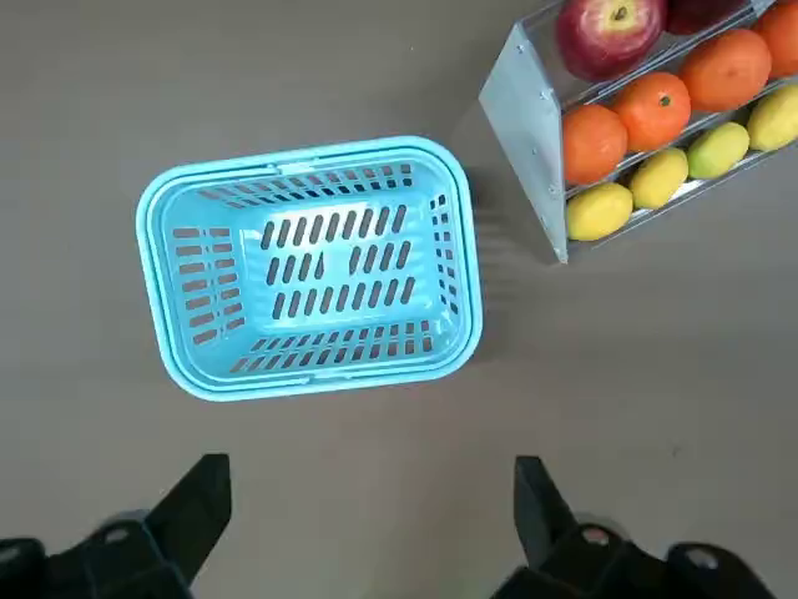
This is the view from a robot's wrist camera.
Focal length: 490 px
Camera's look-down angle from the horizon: 83°
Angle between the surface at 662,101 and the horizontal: 8°
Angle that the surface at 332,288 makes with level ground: 0°
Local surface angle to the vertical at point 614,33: 71°
